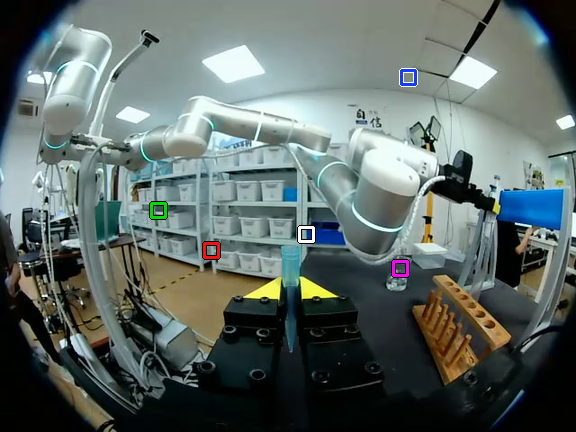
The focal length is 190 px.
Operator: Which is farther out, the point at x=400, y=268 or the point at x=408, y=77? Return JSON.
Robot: {"value": "point at x=408, y=77"}
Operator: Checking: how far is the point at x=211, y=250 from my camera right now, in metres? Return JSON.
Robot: {"value_m": 2.30}
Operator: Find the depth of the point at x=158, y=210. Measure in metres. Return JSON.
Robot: {"value_m": 2.92}
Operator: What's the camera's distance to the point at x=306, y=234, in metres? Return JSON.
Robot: {"value_m": 1.95}
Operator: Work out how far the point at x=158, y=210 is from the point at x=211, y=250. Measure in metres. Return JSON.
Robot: {"value_m": 1.65}
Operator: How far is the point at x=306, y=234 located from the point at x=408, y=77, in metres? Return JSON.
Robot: {"value_m": 2.47}
